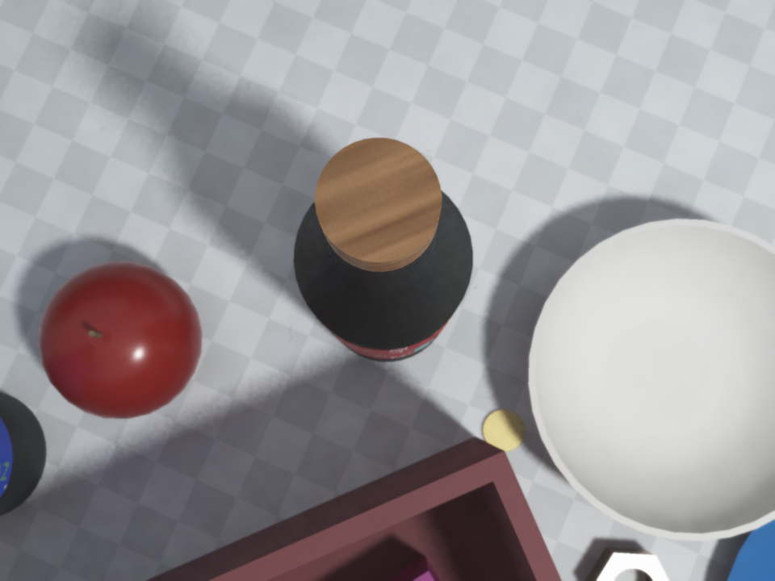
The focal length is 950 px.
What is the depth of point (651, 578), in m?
0.42
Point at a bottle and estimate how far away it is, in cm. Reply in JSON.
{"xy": [383, 251], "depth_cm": 22.2}
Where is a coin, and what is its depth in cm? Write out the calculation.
Location: (504, 429)
Opposite edges: (486, 419), (522, 438)
Size in the image = √((522 − 486)² + (438 − 419)²) = 41 px
Physical size ≈ 1.9 cm
Depth = focal length × physical size / size in the image = 950 × 1.9 / 41 = 44.0 cm
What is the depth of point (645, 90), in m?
0.46
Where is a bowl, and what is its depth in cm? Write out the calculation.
Location: (663, 378)
Opposite edges: (651, 222), (651, 534)
Size in the image = 534 − 222 = 312 px
Physical size ≈ 13.3 cm
Depth = focal length × physical size / size in the image = 950 × 13.3 / 312 = 40.5 cm
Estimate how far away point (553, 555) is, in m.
0.44
